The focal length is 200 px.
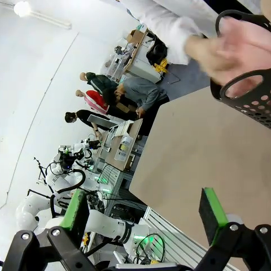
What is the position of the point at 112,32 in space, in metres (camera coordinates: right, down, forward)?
(-0.473, -2.147, 3.848)

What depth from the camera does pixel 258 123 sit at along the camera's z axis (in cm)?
51.2

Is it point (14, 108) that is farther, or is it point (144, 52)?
point (144, 52)

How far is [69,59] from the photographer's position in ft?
12.009

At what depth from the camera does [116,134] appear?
2.708m

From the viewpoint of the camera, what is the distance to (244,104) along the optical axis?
1.068ft

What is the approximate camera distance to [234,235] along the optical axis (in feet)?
0.277

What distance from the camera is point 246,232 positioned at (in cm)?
8.9

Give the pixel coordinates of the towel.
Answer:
(251, 54)

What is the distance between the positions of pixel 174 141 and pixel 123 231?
543 millimetres

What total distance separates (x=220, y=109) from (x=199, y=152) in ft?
0.601

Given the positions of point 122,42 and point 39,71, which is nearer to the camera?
point 39,71

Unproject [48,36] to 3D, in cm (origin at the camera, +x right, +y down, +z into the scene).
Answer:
(-171.5, -197.0, 347.3)

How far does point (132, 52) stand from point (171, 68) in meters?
0.950

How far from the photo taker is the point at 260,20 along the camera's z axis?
1.153ft

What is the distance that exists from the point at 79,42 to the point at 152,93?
7.406 ft

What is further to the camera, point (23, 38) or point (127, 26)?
point (127, 26)

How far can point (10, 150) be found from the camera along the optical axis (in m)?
3.347
